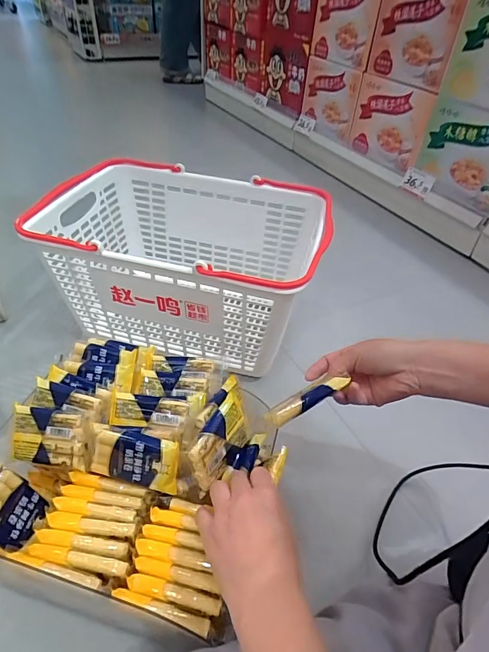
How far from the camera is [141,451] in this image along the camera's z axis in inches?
16.18

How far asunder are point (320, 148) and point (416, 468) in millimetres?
1372

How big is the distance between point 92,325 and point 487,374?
0.64 m

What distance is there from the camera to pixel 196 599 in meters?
0.36

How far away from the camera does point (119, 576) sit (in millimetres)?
373

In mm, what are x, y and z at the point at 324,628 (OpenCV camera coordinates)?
(76, 287, 378)

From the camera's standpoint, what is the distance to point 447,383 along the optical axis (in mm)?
414

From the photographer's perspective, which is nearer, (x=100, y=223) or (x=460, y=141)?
(x=100, y=223)

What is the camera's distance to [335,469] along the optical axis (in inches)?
24.68

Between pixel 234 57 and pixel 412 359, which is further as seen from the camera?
pixel 234 57

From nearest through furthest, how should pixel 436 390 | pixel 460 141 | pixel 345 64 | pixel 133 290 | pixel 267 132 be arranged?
pixel 436 390, pixel 133 290, pixel 460 141, pixel 345 64, pixel 267 132

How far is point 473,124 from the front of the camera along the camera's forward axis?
0.98 m

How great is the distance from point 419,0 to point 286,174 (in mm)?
1095

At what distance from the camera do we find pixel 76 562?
0.38 m

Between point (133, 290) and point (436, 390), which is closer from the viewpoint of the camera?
point (436, 390)

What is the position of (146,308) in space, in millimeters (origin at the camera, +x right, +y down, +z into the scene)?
(-165, -30, 670)

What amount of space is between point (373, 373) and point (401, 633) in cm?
23.6

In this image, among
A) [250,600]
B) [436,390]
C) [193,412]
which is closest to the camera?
[250,600]

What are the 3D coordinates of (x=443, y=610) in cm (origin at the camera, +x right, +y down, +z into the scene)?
(18.0, 25.6, 36.0)

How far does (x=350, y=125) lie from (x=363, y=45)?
0.23 metres

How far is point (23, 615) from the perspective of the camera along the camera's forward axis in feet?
1.50

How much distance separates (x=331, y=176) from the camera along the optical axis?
161.4 centimetres

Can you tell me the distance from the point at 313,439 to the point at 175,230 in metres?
0.57
